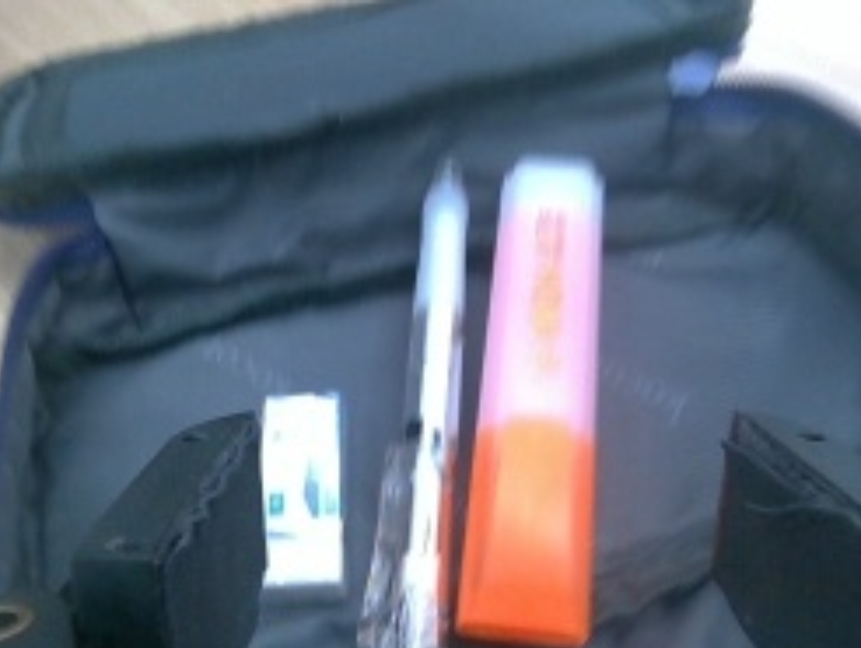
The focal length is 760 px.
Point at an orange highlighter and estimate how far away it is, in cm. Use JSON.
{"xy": [533, 401], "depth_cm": 15.4}
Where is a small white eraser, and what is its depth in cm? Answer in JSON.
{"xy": [306, 485], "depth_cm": 15.8}
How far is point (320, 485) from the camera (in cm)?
15.7
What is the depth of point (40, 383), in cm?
17.5
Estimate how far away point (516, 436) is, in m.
0.15
